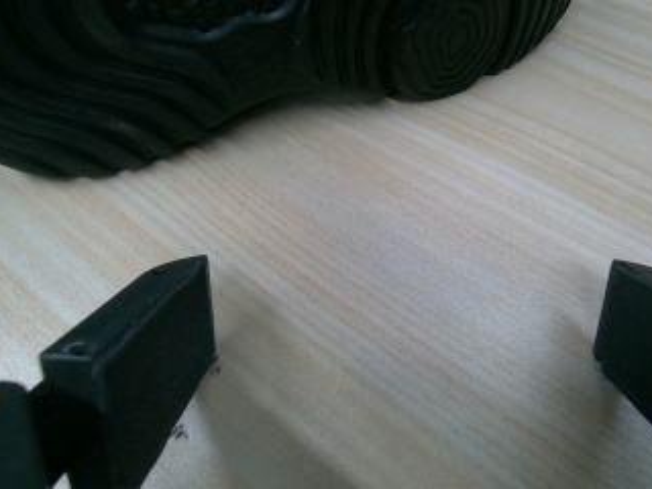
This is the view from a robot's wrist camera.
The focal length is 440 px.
Prompt: Is the camera closer to pixel (127, 318) than to pixel (465, 76)?
A: No
B: Yes
Response: B: Yes

Prompt: Looking at this photo, what's the depth of pixel (396, 49)?
A: 0.075 m
B: 0.049 m
C: 0.033 m
D: 0.113 m
Response: D: 0.113 m

Prompt: Quick one: depth of pixel (392, 23)?
A: 0.193 m
B: 0.108 m
C: 0.345 m
Response: B: 0.108 m

Prompt: What is the depth value of pixel (174, 310)?
A: 0.128 m
B: 0.071 m
Response: B: 0.071 m

Prompt: Ranking pixel (559, 51) and pixel (479, 192) by distance from the camera, which comes out farther?
A: pixel (479, 192)
B: pixel (559, 51)
Response: B: pixel (559, 51)

